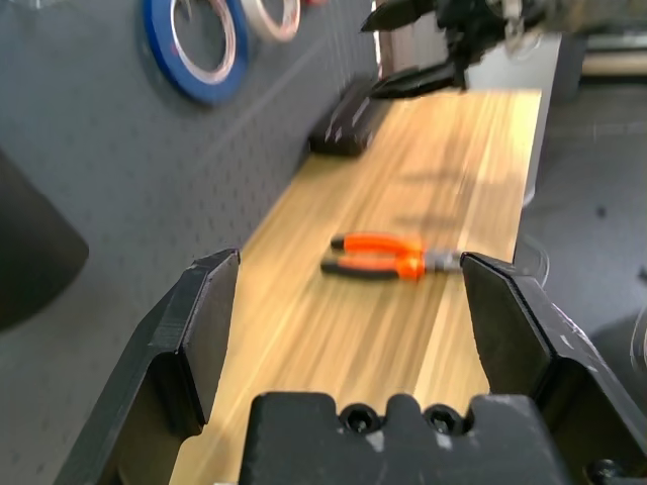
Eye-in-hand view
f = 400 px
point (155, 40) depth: 32 centimeters
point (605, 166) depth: 127 centimeters
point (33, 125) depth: 26 centimeters
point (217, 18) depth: 38 centimeters
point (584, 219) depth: 115 centimeters
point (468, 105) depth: 60 centimeters
